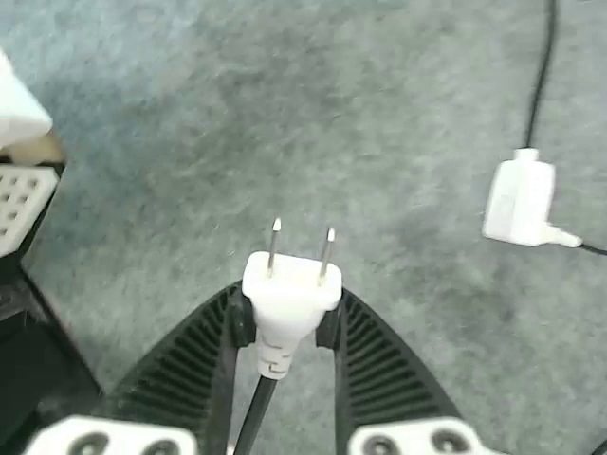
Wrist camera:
Q: Between the spot at [429, 417] and the spot at [176, 277], how much farther out is the latter?
A: 6.9 inches
Q: Report the depth value at the spot at [226, 180].
A: 10.0 inches
Q: Is the spot at [303, 316] in front of the spot at [485, 404], as seen from the camera? Reply YES or NO.
A: YES
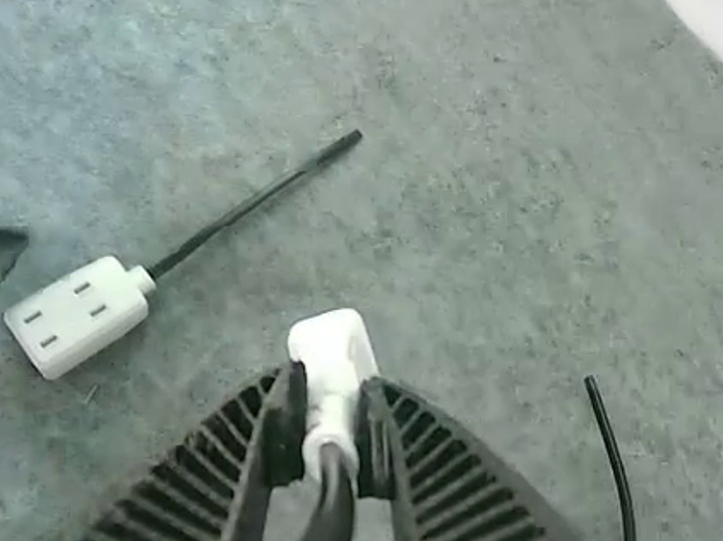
Q: Report the depth value at the spot at [689, 112].
A: 17.2 inches
